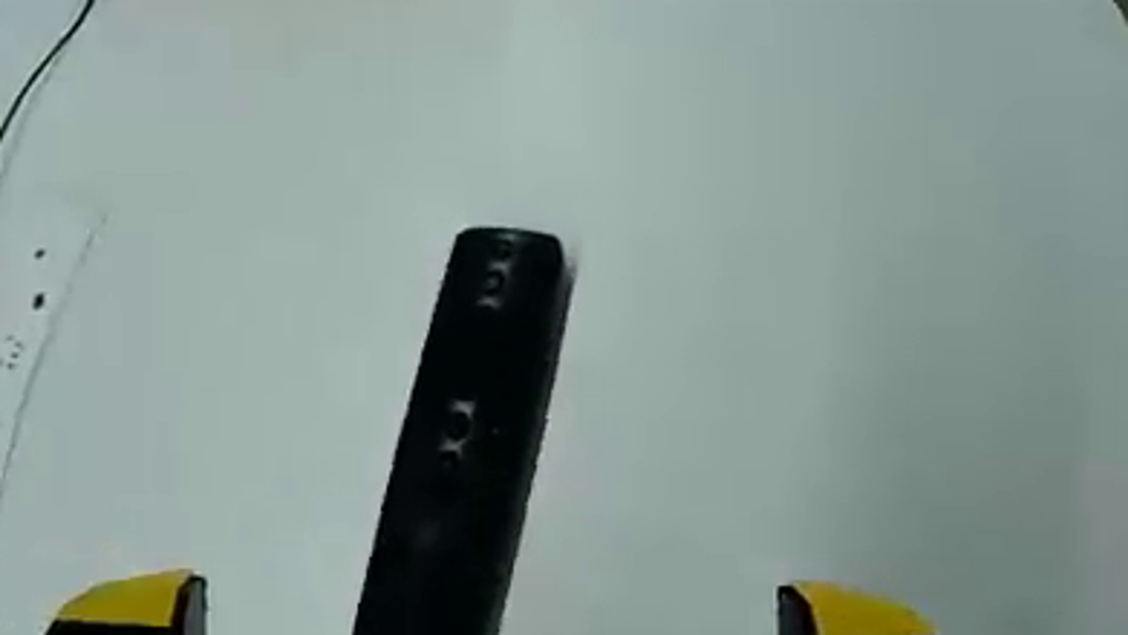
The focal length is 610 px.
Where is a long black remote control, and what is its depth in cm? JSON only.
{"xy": [445, 549], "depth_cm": 16.2}
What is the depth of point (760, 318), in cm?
18.0
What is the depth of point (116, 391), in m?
0.22
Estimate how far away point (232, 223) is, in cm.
24.5
